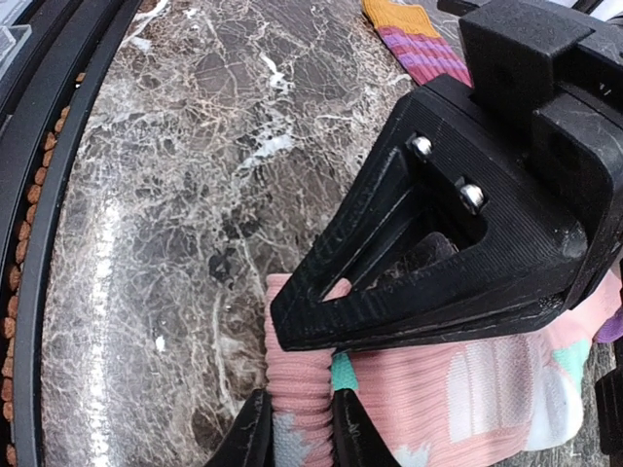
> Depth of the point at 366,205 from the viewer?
0.088 metres
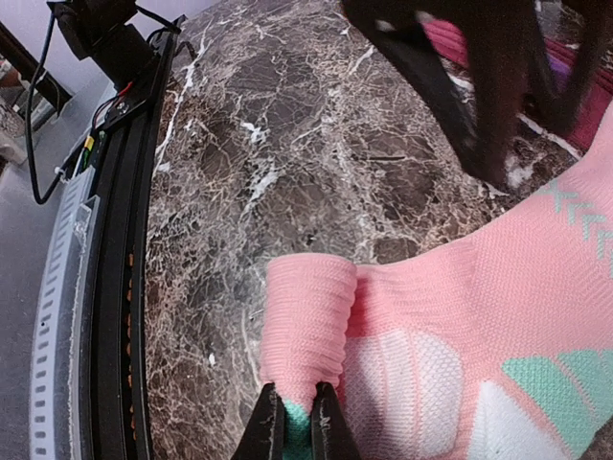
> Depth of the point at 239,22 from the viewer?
0.322 metres
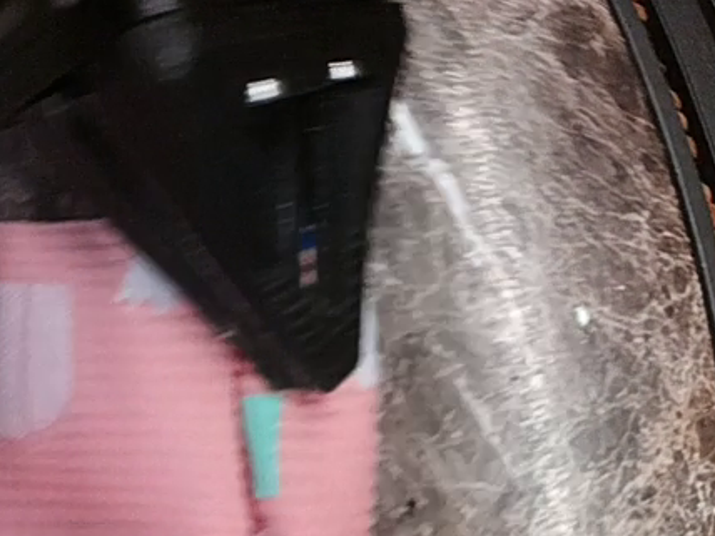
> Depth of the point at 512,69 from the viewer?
0.158 metres
